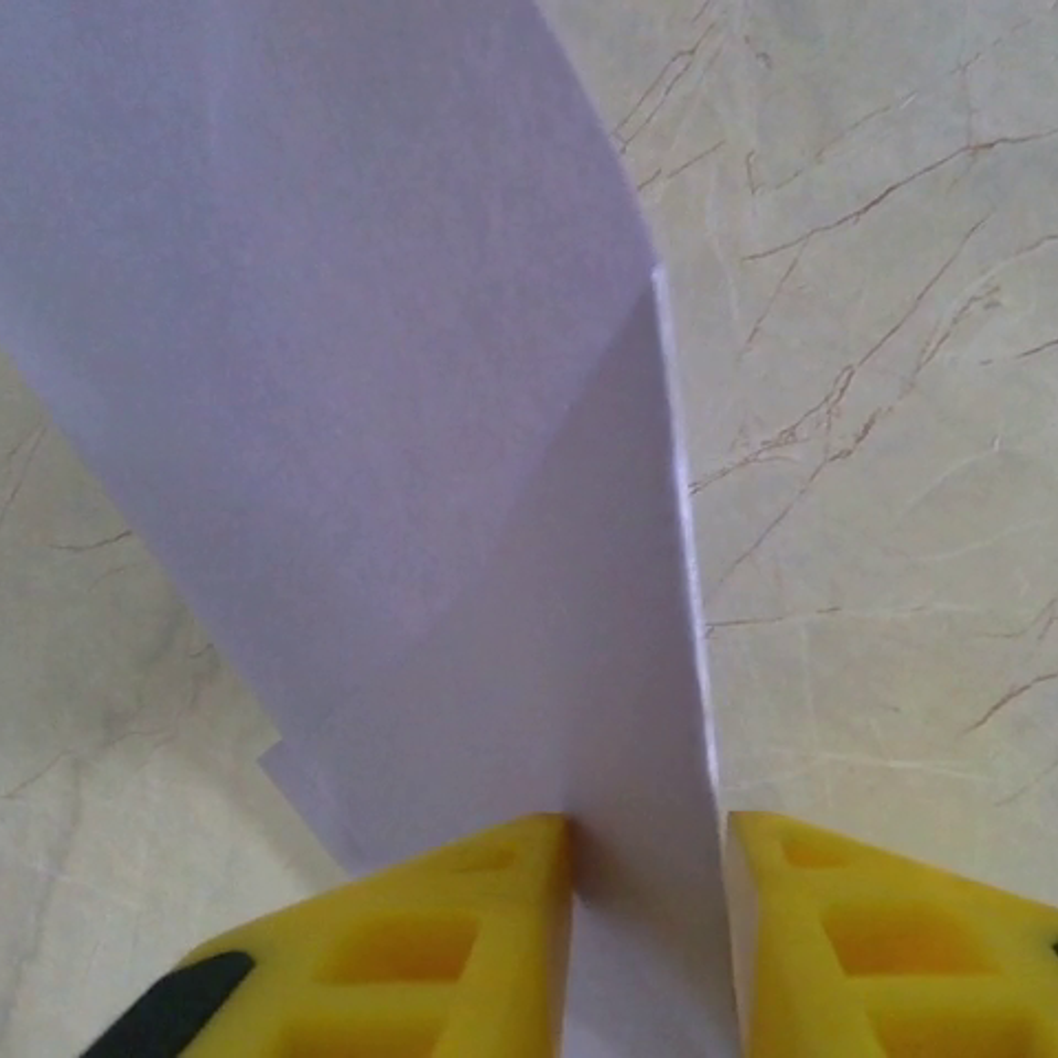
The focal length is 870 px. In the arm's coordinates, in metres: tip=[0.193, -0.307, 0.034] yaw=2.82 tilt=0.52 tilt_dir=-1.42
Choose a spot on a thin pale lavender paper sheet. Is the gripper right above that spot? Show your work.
Thin pale lavender paper sheet: pixel (307, 254)
Going straight down, the gripper lands at: (671, 823)
Error right in the image ≈ -0.048 m
Error up in the image ≈ 0.072 m
Image right, in the arm's axes = (cos(yaw), sin(yaw)) = (cos(2.82), sin(2.82)) = (-0.949, 0.316)
Image up, in the arm's axes = (-sin(yaw), cos(yaw)) = (-0.316, -0.949)
Move = error right * image right + error up * image up = -0.048 * (-0.949, 0.316) + 0.072 * (-0.316, -0.949) = (0.023, -0.083) m
Target = tip + move = (0.193, -0.307) + (0.023, -0.083) = (0.216, -0.390) m
Length of the move = sqrt(0.023^2 + (-0.083)^2) = 0.086 m
Lined up (within 0.02 m)? 0.086 >= 0.02, so no
